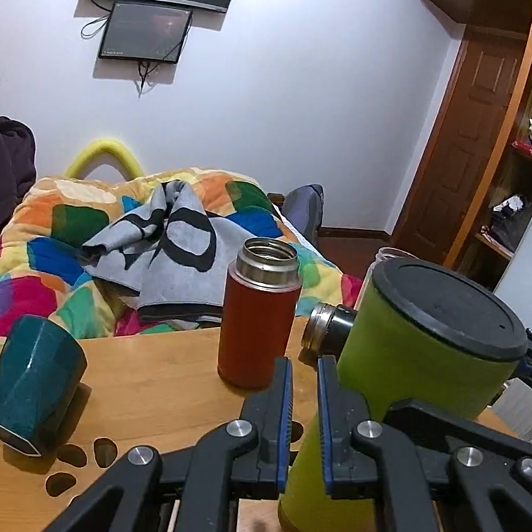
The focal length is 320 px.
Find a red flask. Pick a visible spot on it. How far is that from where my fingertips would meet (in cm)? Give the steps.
Where the fingertips would meet: at (307, 369), depth ≈ 13.1 cm
Red flask: at (258, 313), depth ≈ 23.9 cm
Ahead = object depth - fingertip depth = 23.9 - 13.1 = 10.8 cm
Right of the fingertips ≈ -3.7 cm
Down from the fingertips ≈ -1.4 cm
Total distance = √(ahead² + right² + down²) = √(10.8² + (-3.7)² + (-1.4)²) = 11.5 cm
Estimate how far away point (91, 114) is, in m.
1.131
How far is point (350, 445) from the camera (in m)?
0.076
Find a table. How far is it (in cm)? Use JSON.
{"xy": [150, 418], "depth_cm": 22.1}
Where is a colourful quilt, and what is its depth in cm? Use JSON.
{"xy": [74, 224], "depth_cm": 57.2}
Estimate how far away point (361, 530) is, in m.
0.178
